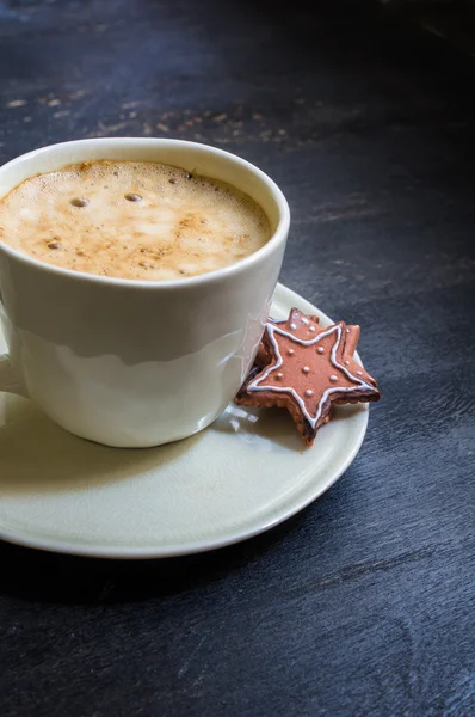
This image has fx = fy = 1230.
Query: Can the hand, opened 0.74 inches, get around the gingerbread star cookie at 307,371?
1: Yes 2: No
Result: 2: No
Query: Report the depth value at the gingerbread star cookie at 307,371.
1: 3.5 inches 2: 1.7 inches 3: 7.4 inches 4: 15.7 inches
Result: 4: 15.7 inches
